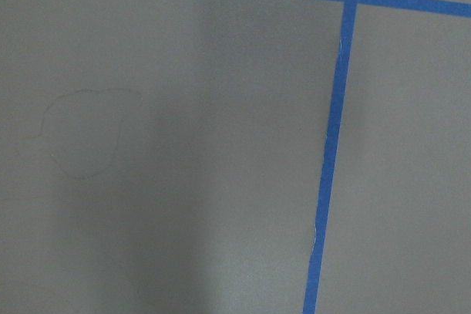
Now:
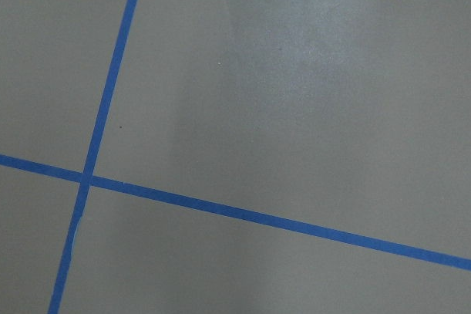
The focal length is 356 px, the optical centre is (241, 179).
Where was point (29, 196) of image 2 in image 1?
out of view
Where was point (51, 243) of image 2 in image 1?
out of view
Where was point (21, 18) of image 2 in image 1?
out of view
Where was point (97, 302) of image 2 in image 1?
out of view
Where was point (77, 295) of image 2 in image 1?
out of view
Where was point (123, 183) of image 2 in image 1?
out of view
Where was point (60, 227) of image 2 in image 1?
out of view
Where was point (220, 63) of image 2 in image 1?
out of view
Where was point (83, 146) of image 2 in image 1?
out of view
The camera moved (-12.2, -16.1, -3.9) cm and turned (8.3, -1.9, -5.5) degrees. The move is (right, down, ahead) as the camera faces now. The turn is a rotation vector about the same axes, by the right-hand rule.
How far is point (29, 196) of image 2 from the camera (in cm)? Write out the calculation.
Same point in image 1: out of view, so can't triangulate
Depth by eye ≈ 34.8 cm
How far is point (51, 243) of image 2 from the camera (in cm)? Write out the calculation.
Same point in image 1: out of view, so can't triangulate
Depth by eye ≈ 34.5 cm
